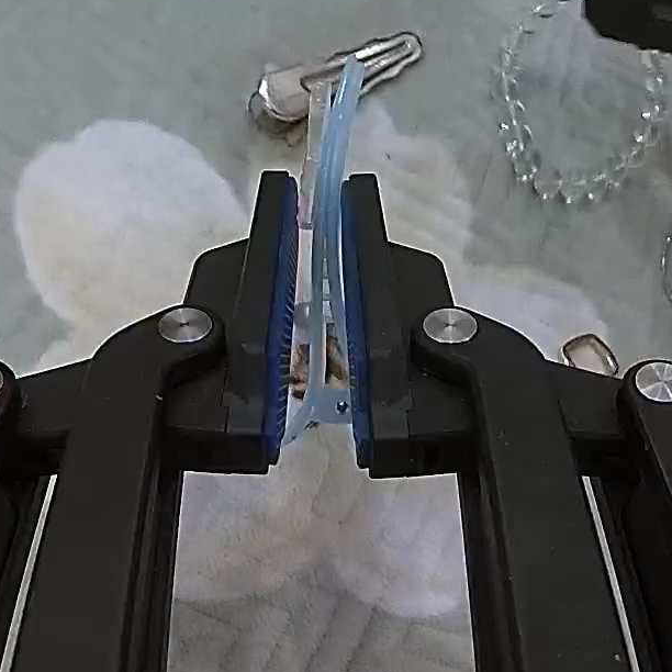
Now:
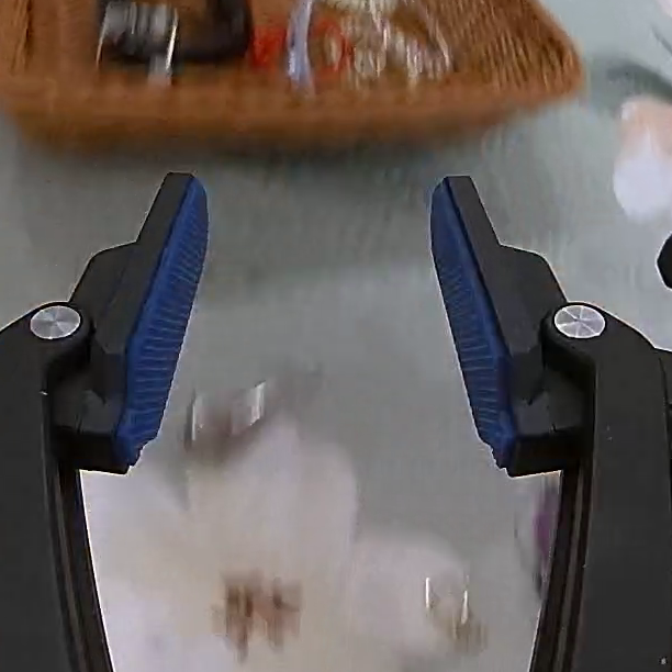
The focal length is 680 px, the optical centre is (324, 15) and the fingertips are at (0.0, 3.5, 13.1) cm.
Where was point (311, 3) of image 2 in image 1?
out of view
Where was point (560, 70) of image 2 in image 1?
out of view
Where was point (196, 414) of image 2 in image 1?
[264, 91]
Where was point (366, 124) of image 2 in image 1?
out of view
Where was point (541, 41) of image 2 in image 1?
out of view
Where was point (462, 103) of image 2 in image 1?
out of view
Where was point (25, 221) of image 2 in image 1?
out of view
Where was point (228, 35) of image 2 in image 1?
out of view
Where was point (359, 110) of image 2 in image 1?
out of view
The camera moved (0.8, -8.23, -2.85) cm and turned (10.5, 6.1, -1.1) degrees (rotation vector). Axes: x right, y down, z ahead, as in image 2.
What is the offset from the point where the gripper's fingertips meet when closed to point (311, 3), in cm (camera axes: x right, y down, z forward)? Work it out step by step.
Match in image 1: out of view, so can't triangulate
Estimated depth ≈ 33.7 cm
Right of the camera = (x − centre x) × depth / focal length = (311 − 324) × 33.7 / 680 = -0.6 cm
Down from the camera = (y − centre y) × depth / focal length = (3 − 15) × 33.7 / 680 = -0.6 cm
From the fingertips = (right, down, depth) − fingertips = (-0.6, -0.6, 33.7) − (0.0, 3.5, 13.1) = (-0.6, -4.1, 20.6) cm
Is that point where the fingertips would close? no
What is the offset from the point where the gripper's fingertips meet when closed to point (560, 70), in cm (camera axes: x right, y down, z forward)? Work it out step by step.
Match in image 1: out of view, so can't triangulate
Estimated depth ≈ 31.5 cm
Right of the camera ≈ 11.4 cm
Down from the camera ≈ 2.7 cm
From the fingertips = (right, down, depth) − fingertips = (11.4, 2.7, 31.5) − (0.0, 3.5, 13.1) = (11.4, -0.8, 18.4) cm
Is that point where the fingertips would close? no
